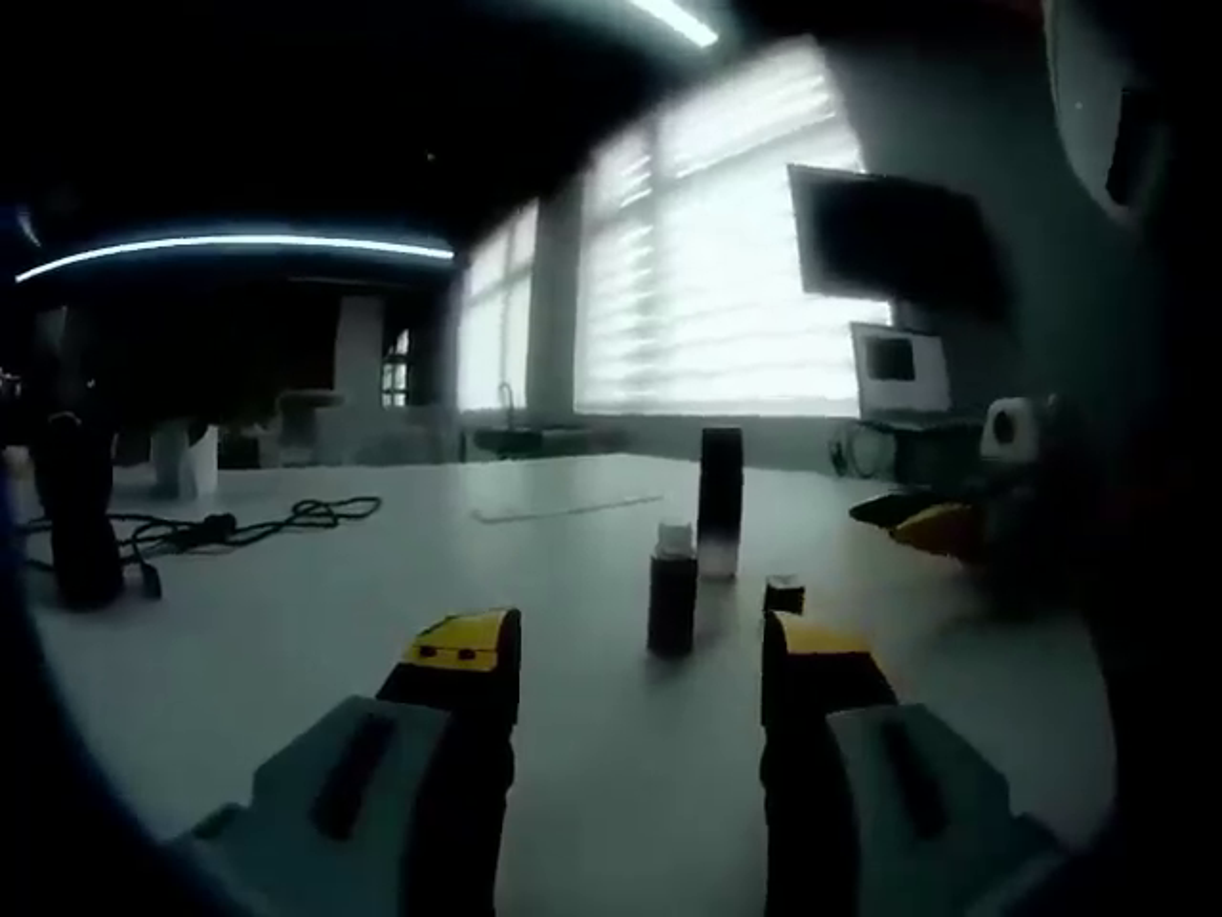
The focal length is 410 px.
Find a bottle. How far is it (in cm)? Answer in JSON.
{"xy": [673, 568], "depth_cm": 20.7}
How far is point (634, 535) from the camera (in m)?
0.453
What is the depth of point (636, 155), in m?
1.976
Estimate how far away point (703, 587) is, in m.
0.311
